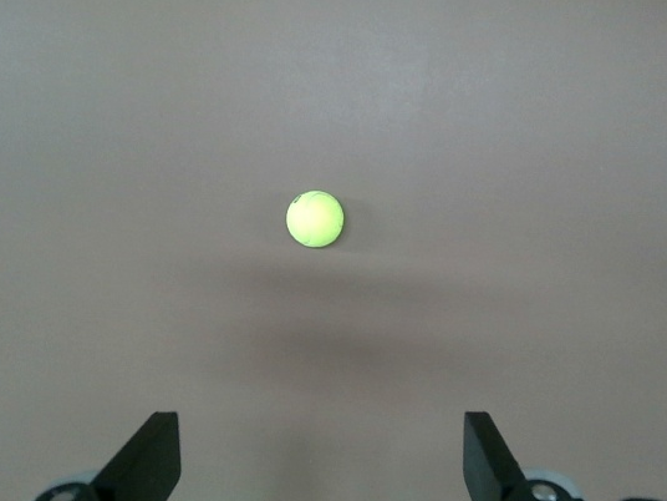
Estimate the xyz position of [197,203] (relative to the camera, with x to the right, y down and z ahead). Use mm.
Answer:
(-170, -59, 608)

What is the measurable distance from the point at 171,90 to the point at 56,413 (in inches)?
18.40

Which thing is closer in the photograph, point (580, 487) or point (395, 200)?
point (395, 200)

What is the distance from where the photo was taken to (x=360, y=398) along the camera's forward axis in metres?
0.633

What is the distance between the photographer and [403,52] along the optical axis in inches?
21.63

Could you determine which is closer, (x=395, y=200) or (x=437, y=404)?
(x=395, y=200)

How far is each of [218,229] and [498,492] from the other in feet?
1.758

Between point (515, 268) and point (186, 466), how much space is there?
0.517 meters

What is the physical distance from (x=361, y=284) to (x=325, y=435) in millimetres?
213

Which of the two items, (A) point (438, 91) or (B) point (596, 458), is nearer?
(A) point (438, 91)

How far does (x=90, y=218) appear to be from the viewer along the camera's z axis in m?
0.626

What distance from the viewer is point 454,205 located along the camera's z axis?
0.576 m

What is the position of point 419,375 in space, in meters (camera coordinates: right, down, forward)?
(0.111, 0.160, 0.619)

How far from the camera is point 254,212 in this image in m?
0.603

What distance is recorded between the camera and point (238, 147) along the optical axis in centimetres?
59.0

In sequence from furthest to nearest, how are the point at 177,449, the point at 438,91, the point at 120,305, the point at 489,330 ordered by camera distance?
the point at 120,305 > the point at 489,330 > the point at 438,91 > the point at 177,449

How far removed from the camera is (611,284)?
22.56 inches

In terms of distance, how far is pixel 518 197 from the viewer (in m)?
0.566

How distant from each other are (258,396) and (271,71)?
41.4 cm

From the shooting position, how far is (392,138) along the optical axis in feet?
1.867

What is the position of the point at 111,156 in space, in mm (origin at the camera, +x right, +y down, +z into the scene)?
(-277, -118, 608)

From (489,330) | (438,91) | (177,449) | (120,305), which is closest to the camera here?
(177,449)

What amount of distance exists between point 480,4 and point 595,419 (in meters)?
0.528
